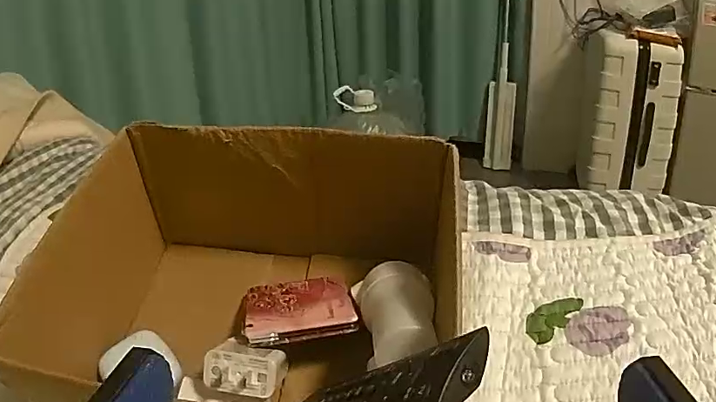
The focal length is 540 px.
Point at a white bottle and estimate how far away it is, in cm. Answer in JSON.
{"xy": [399, 307], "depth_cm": 26.9}
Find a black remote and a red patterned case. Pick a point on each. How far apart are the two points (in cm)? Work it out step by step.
Black remote: at (399, 381), depth ≈ 20.0 cm
Red patterned case: at (301, 307), depth ≈ 31.0 cm
Gap in the image plane ≈ 5.8 cm
Depth gap = 31.0 − 20.0 = 11.0 cm
Straight-line distance = √(gap in the image plane² + depth gap²) = √(5.8² + 11.0²) = 12.4 cm
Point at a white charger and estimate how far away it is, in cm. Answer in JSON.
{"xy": [244, 370], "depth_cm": 26.0}
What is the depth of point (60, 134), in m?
0.62
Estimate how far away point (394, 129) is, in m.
1.58
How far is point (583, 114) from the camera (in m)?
1.77
